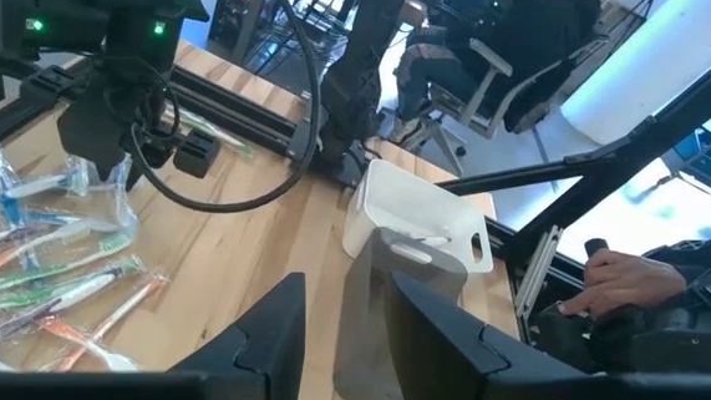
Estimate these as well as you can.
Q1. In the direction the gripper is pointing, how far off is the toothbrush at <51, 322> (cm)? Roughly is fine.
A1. Something like 20 cm.

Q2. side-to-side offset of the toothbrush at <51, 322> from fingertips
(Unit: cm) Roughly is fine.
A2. I'd say 24 cm left.

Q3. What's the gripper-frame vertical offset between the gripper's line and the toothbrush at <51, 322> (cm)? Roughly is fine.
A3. Jog 15 cm down.

